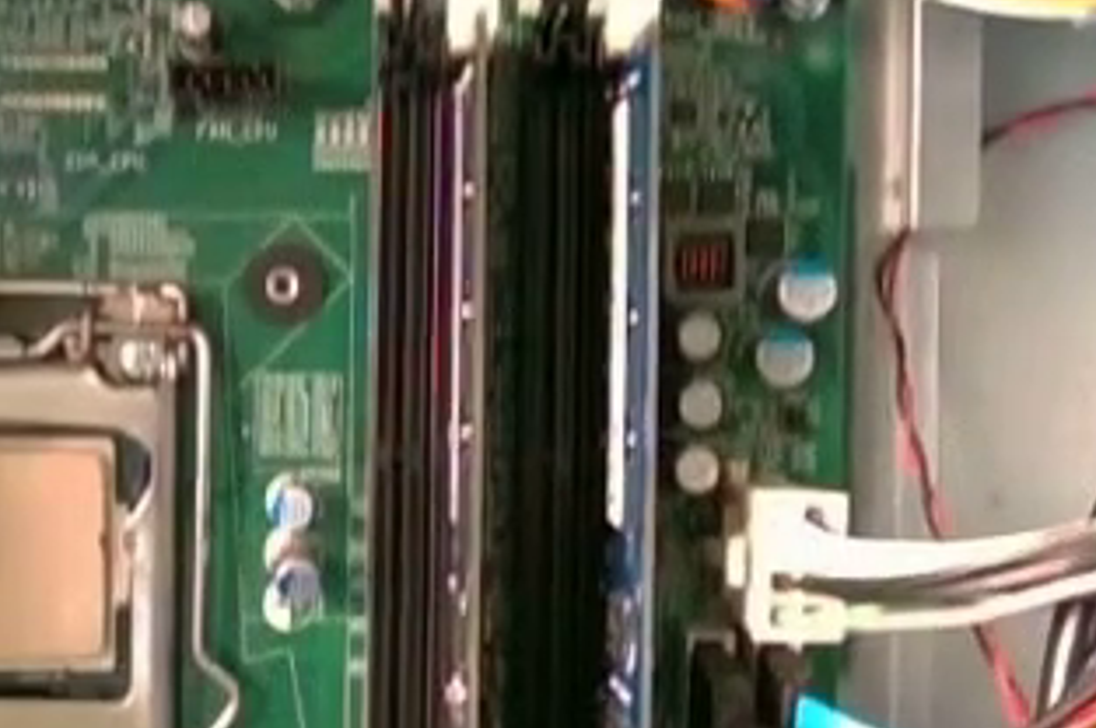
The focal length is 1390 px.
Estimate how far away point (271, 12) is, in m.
0.198
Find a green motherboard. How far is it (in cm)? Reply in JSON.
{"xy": [68, 92], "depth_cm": 19.8}
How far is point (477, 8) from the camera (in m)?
0.175
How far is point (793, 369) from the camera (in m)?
0.191
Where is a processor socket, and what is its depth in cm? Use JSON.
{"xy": [1, 558], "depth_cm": 19.2}
